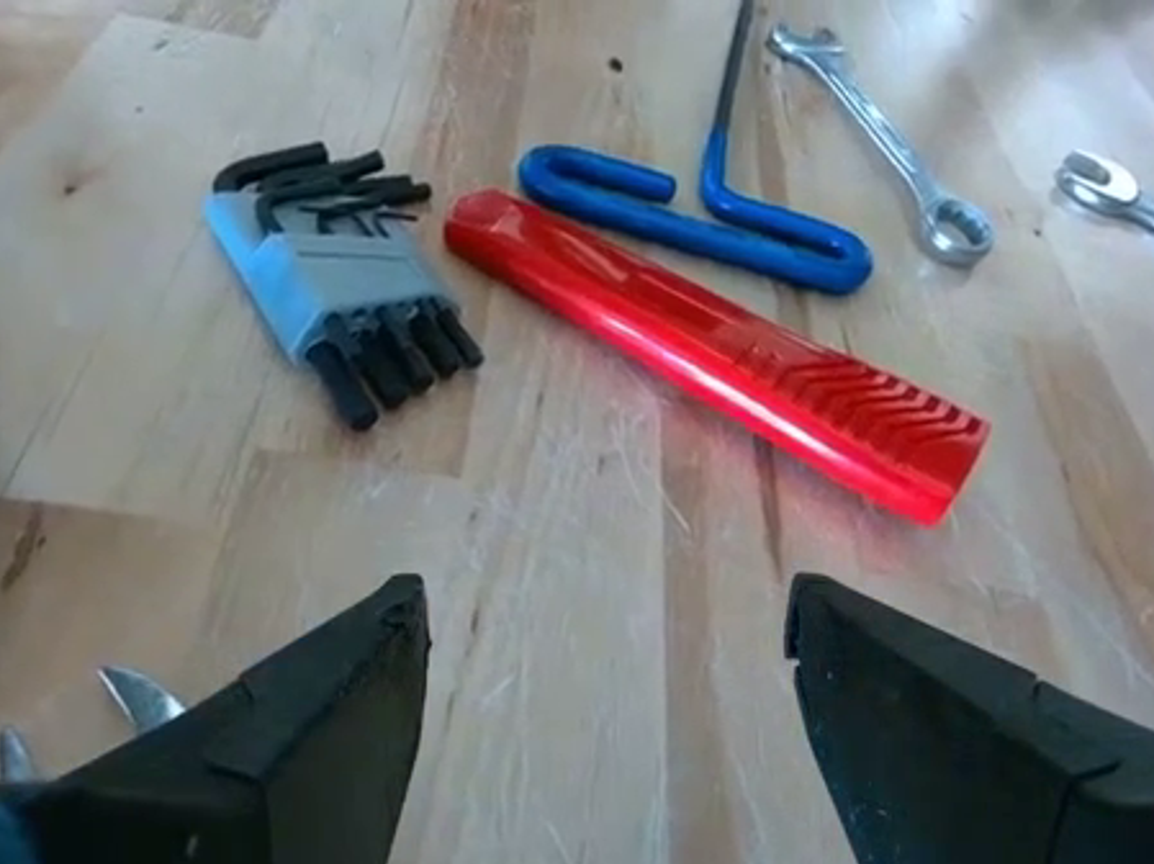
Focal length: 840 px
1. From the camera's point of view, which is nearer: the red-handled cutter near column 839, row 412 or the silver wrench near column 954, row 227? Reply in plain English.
Looking at the red-handled cutter near column 839, row 412 and the silver wrench near column 954, row 227, the camera sits closer to the red-handled cutter.
